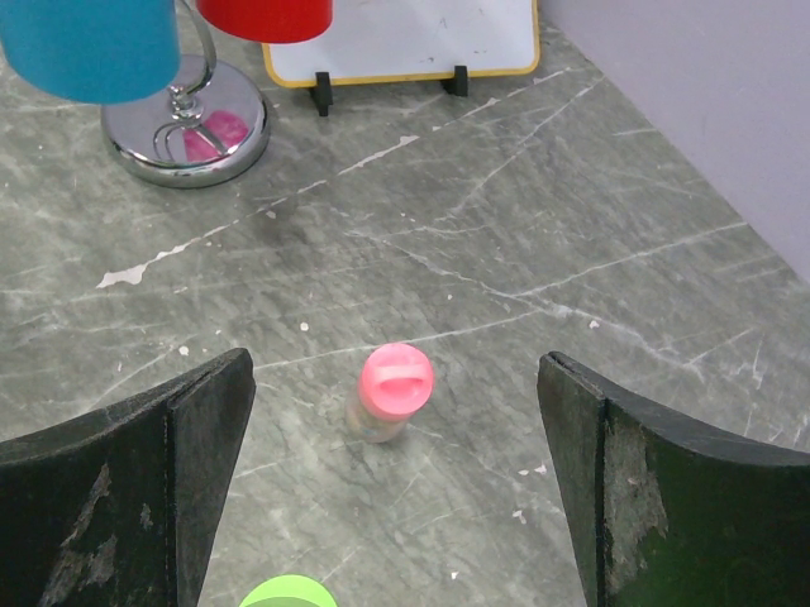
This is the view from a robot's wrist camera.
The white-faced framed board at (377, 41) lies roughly 446 millimetres from the fingertips.
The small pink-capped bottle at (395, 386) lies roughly 132 millimetres from the fingertips.
